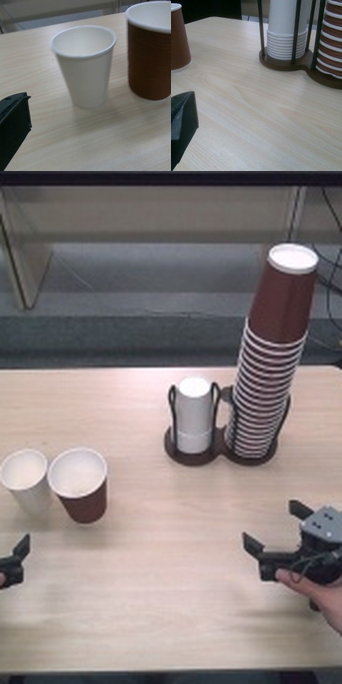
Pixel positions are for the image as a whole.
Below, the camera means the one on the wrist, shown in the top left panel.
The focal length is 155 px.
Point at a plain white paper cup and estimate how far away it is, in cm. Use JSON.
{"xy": [84, 64], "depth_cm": 15.7}
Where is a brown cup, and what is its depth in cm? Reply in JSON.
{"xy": [164, 53], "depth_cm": 15.9}
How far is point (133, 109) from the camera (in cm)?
20.9
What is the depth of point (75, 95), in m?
0.20
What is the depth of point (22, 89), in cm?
25.5
